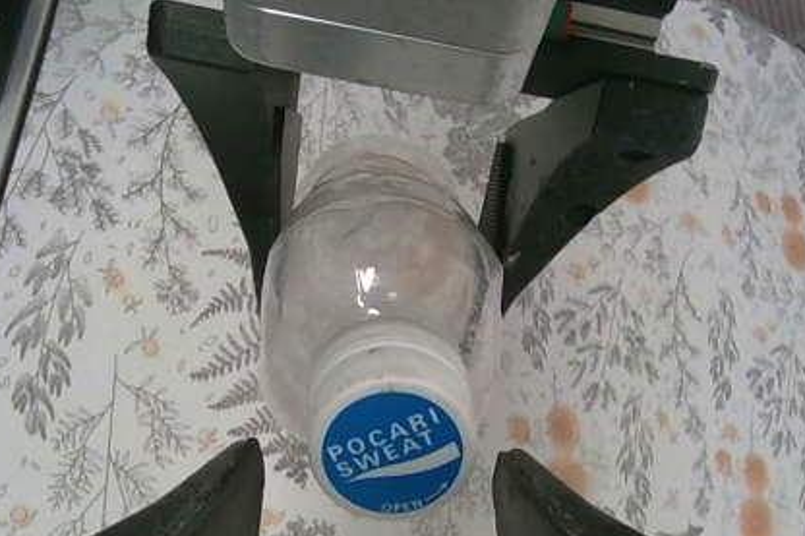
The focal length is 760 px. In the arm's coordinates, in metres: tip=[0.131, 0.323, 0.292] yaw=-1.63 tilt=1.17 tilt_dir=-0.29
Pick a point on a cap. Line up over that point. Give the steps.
Cap: pixel (391, 444)
Where the gripper would land: (376, 464)
Gap right in the picture ≈ -0.006 m
Gap up in the picture ≈ 0.002 m
Picture right, in the arm's axes = (cos(yaw), sin(yaw)) = (cos(-1.63), sin(-1.63)) = (-0.059, -0.998)
Picture up, in the arm's axes = (-sin(yaw), cos(yaw)) = (0.998, -0.059)
Move = gap right * picture right + gap up * picture up = -0.006 * (-0.059, -0.998) + 0.002 * (0.998, -0.059) = (0.002, 0.006) m
New position = tip + move = (0.131, 0.323) + (0.002, 0.006) = (0.133, 0.329) m
Distance to move = sqrt(0.002^2 + 0.006^2) = 0.006 m
Lined up before moving (within 0.02 m)? 0.006 < 0.02, so yes
